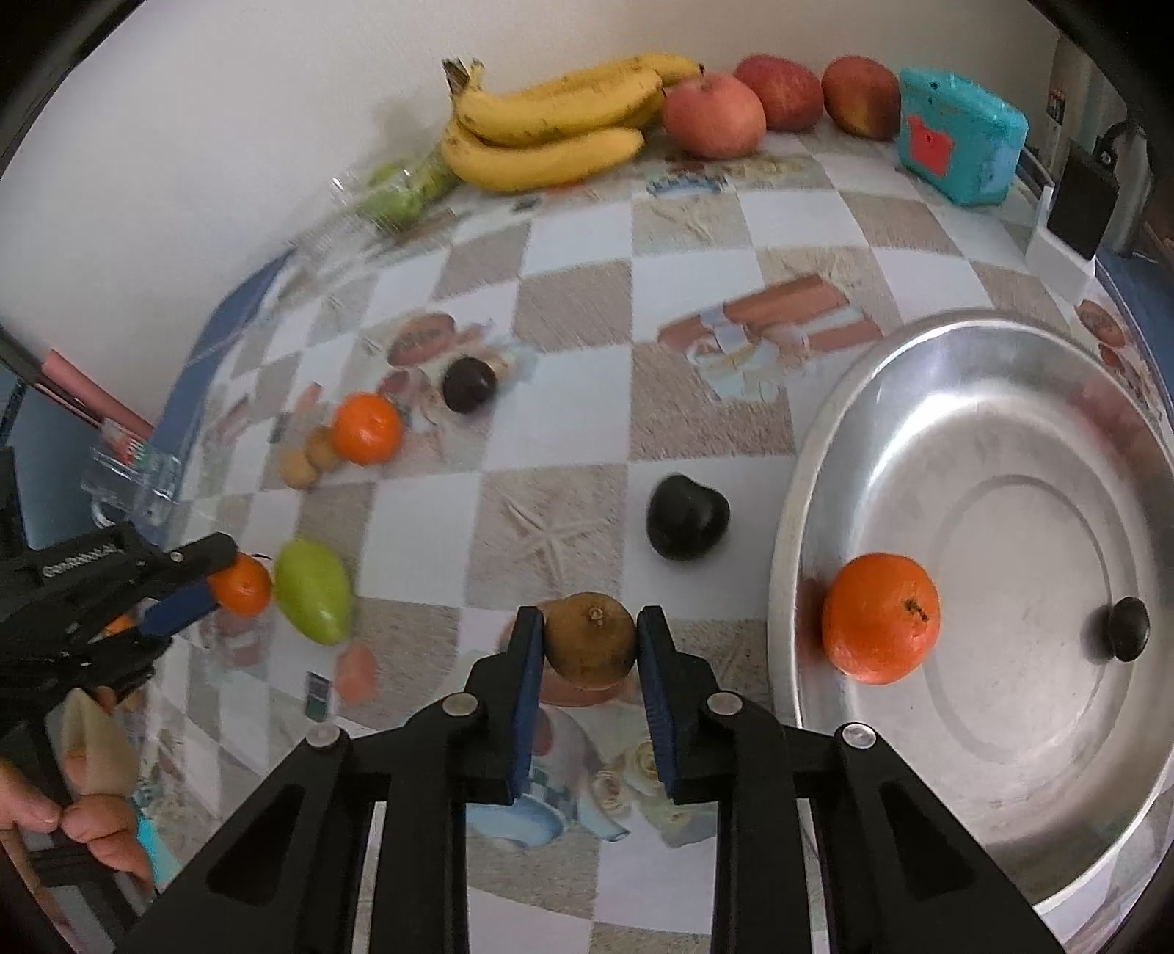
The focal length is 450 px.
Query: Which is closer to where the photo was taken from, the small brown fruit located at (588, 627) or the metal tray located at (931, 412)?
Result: the small brown fruit
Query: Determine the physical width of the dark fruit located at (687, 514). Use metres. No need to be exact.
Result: 0.03 m
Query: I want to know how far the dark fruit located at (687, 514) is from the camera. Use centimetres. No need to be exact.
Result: 14 cm
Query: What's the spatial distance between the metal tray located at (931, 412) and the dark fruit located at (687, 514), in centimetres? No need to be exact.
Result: 11 cm
